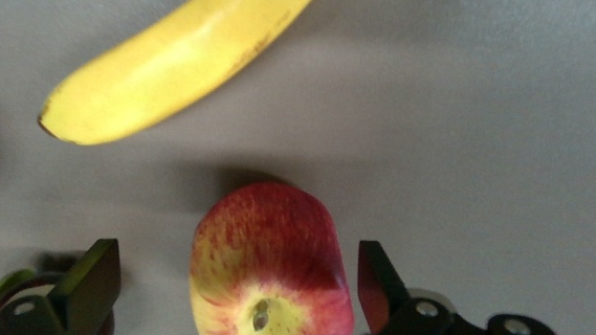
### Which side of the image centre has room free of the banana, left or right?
Right

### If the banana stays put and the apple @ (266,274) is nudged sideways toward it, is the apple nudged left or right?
Left

